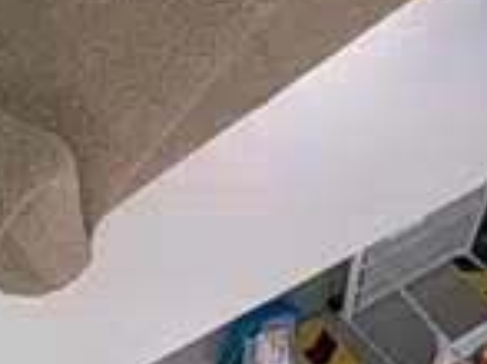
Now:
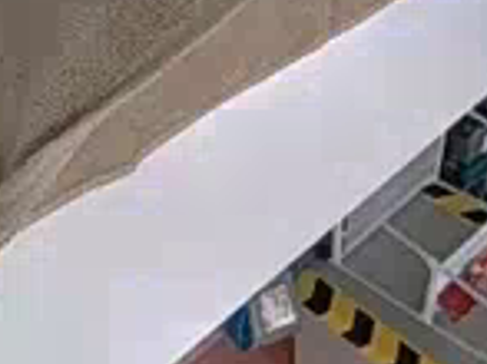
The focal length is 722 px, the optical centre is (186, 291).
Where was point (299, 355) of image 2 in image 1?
out of view
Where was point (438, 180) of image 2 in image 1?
[470, 253]
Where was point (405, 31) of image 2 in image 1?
[402, 84]
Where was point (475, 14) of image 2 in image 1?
out of view
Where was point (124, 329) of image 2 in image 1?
out of view
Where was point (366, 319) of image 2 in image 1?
out of view
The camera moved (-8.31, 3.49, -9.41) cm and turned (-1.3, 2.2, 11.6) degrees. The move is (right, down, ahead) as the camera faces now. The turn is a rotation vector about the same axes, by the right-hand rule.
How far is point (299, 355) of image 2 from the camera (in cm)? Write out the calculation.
Same point in image 1: out of view, so can't triangulate
Depth: about 296.6 cm
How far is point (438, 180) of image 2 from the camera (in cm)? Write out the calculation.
Same point in image 1: (470, 253)
Lens distortion: small
Corrected for the turn = (470, 253) rotated by (1.3, -2.2, -11.6) degrees = (424, 184)
Parallax in x = 424 - 438 = -14 px
Pixels from centre = 424 - 186 = 238 px
Depth = (focal length * move right - pixels from centre * move ahead) / parallax = (722 * (-8.31) - 238 * (-9.41)) / (-14) = (-5999.82 - (-2239.58)) / (-14) = -3760.24 / (-14) = 268.6 cm
